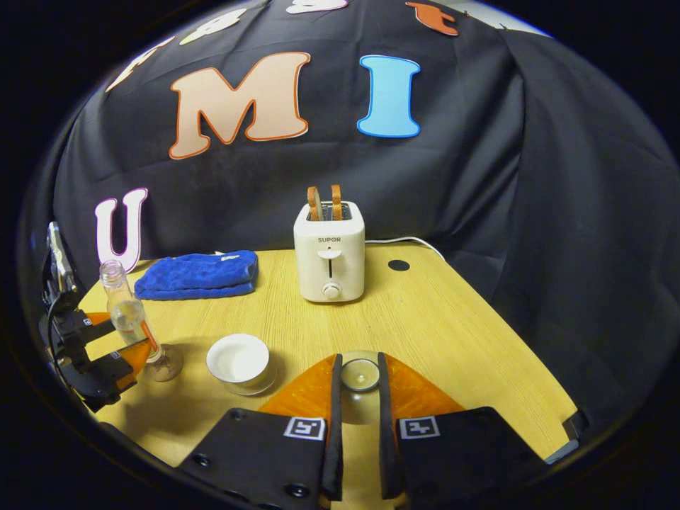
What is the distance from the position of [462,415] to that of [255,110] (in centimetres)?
67.5

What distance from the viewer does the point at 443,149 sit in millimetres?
508

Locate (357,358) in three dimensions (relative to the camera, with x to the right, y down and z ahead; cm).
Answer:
(1.0, 7.6, 13.2)

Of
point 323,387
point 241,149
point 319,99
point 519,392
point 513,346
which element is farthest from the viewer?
point 241,149

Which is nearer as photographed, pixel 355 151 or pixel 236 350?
pixel 236 350

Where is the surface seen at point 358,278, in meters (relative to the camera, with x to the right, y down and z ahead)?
(0.033, 0.049, 0.413)

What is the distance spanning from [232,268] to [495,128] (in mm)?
837

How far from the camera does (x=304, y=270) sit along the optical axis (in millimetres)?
404

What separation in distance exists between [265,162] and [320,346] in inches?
20.17

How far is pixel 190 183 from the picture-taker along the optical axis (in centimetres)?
51.7

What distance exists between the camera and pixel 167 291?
0.425m

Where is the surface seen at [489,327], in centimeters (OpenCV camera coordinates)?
(26.6, 14.8, 32.7)

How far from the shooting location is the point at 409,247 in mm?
662

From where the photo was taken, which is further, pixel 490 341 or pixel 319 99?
pixel 319 99

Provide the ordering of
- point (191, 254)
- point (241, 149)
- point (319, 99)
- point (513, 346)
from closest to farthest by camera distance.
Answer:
point (513, 346) → point (319, 99) → point (241, 149) → point (191, 254)

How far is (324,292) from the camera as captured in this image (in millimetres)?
398

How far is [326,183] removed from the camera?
58.7 centimetres

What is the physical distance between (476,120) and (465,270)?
557mm

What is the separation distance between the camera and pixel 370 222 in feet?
2.062

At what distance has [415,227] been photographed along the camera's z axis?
630 millimetres

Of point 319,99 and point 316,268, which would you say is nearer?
point 316,268

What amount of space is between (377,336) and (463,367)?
151 mm

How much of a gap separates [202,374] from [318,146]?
0.611m
